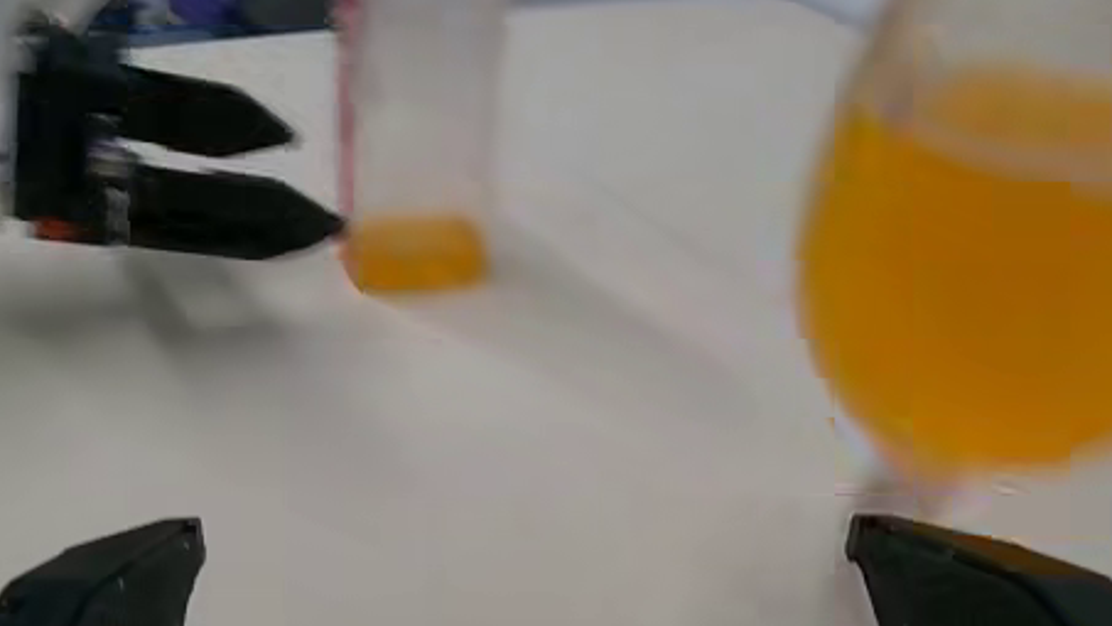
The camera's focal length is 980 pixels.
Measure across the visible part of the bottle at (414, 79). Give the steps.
Physical span ≈ 5.6 cm
Edges: (342, 79), (497, 79)
Span in pixels = 497 - 342 = 155 px
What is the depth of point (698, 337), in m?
0.363
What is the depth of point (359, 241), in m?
0.369
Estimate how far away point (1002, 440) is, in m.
0.153
